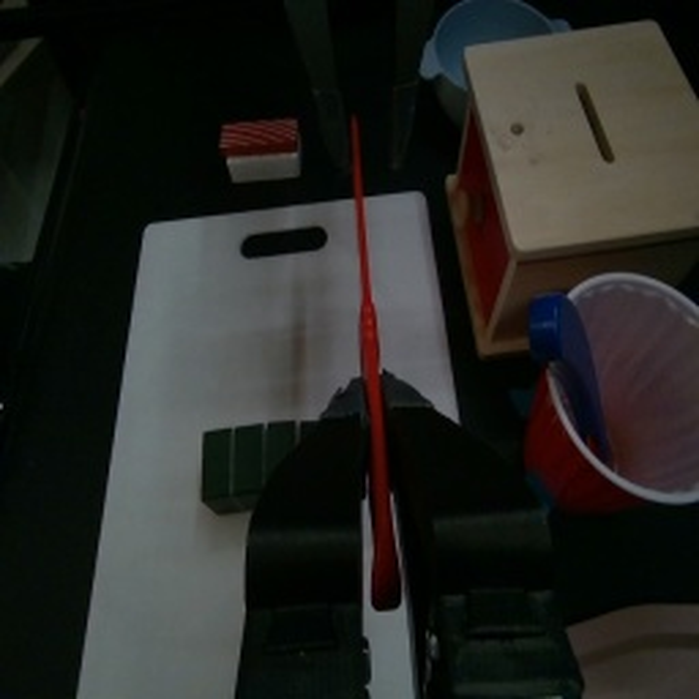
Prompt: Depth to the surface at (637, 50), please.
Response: It's about 319 millimeters away.

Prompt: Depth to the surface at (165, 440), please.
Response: It's about 336 millimeters away.

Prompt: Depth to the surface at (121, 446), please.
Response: It's about 336 millimeters away.

